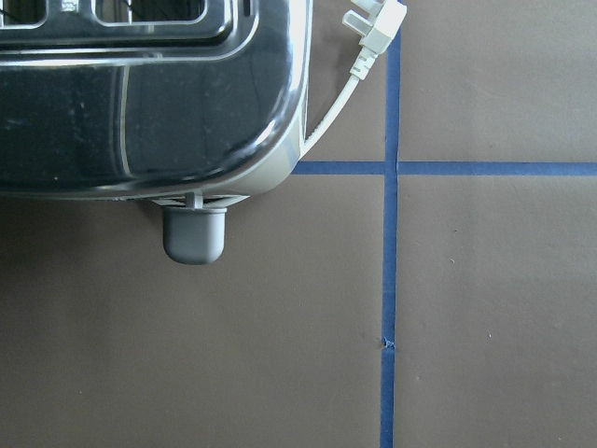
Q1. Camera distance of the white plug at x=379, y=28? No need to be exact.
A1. 28 cm

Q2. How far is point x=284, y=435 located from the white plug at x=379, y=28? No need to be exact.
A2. 30 cm

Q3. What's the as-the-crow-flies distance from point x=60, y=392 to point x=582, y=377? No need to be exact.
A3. 41 cm

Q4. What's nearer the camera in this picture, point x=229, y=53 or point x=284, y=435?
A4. point x=229, y=53

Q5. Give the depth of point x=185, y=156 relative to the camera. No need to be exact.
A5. 14 cm

